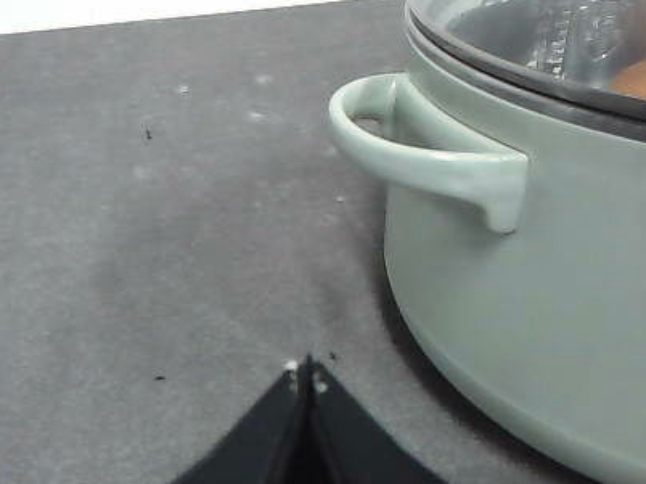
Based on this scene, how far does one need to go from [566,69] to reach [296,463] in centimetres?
27.4

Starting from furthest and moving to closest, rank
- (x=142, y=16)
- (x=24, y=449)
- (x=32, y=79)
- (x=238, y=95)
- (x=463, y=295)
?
(x=142, y=16), (x=32, y=79), (x=238, y=95), (x=24, y=449), (x=463, y=295)

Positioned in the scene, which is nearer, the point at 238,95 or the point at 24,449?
the point at 24,449

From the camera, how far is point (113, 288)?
360 millimetres

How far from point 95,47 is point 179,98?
0.16 metres

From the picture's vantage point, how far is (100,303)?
1.150ft

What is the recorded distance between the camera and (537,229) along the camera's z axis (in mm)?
213

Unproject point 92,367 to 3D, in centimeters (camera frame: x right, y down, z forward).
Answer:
(-10.0, 5.4, 31.4)

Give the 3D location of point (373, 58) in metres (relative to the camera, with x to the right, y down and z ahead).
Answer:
(0.042, -0.152, 0.604)

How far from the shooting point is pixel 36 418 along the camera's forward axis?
29.0 cm

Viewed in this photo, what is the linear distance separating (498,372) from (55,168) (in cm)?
33.2

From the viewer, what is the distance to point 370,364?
310 millimetres

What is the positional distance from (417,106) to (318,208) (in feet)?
0.60

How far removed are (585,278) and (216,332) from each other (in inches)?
6.92

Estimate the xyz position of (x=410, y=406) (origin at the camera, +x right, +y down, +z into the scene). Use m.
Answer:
(0.035, 0.065, 0.290)

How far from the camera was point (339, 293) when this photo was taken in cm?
35.1

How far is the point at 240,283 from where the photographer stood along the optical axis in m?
0.36

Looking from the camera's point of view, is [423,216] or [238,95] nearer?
[423,216]

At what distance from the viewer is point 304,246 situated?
0.38 meters

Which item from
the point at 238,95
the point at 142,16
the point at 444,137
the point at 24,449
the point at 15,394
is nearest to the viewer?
the point at 444,137

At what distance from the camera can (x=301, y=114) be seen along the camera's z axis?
0.52 m

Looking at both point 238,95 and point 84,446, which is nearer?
point 84,446

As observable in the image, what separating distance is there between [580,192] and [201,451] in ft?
0.55
